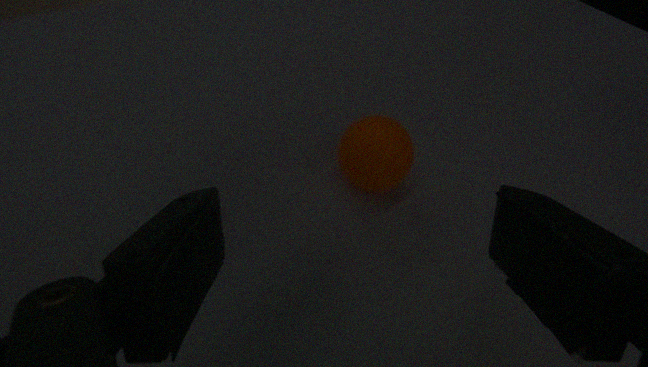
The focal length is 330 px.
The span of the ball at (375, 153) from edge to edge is four centimetres.
